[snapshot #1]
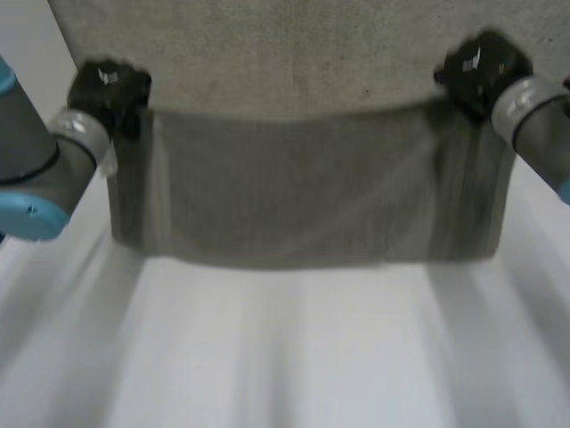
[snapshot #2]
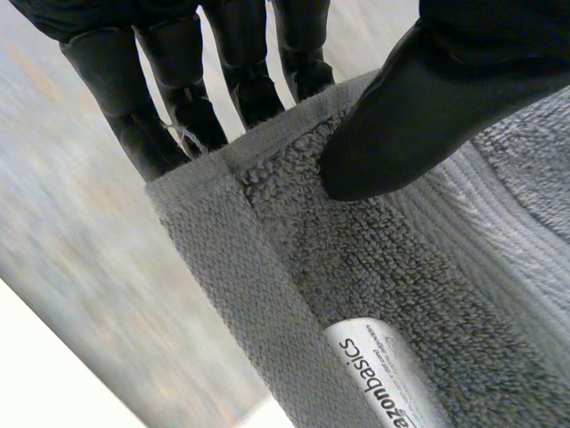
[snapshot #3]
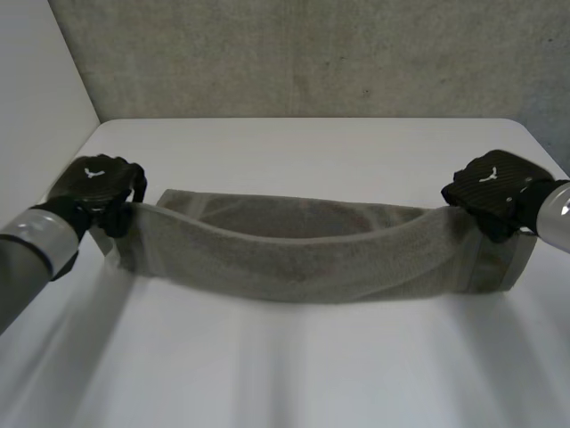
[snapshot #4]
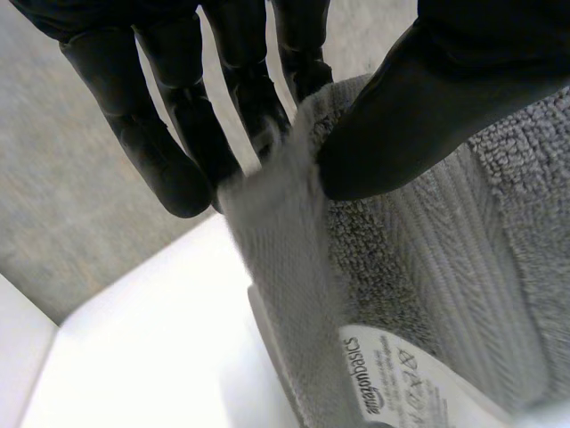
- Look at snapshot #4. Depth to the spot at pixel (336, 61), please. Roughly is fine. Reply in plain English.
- The range from the camera to the spot at pixel (336, 61) is 28 inches.
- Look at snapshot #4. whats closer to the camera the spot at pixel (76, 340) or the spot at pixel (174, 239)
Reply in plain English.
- Looking at the spot at pixel (76, 340) and the spot at pixel (174, 239), what sits nearer the lens is the spot at pixel (76, 340).
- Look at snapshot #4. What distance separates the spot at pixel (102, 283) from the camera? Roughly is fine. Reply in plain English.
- The depth of the spot at pixel (102, 283) is 25 inches.
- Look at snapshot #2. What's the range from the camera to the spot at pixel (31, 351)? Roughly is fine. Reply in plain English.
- The scene depth at the spot at pixel (31, 351) is 19 inches.
